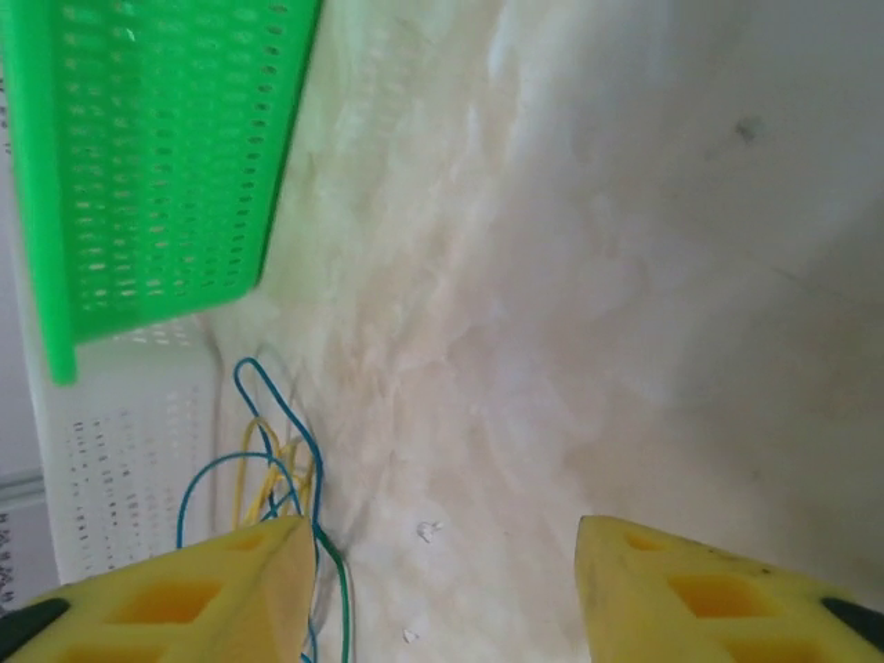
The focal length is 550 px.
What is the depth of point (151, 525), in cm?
38.8
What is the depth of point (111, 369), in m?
0.312
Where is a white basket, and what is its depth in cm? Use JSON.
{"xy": [125, 434], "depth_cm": 33.2}
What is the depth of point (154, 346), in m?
0.341
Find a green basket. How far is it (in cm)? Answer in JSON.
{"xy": [152, 107], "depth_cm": 18.1}
